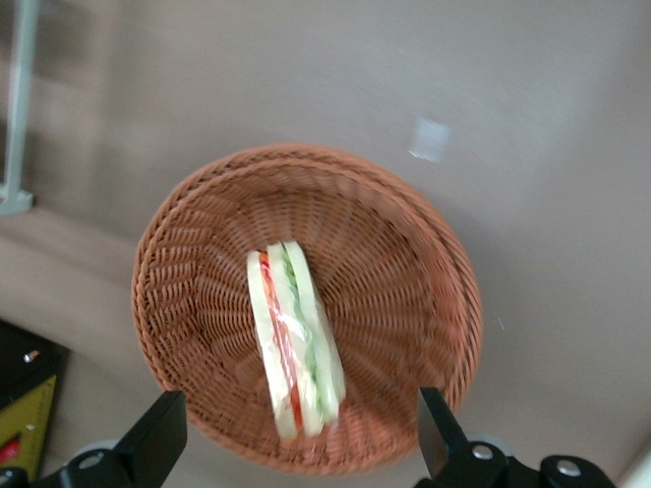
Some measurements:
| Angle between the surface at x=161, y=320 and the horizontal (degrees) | 62 |
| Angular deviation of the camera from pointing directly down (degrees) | 16 |
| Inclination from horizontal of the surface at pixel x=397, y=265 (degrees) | 3 |
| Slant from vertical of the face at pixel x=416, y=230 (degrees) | 23 |
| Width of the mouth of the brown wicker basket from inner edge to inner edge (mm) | 274 |
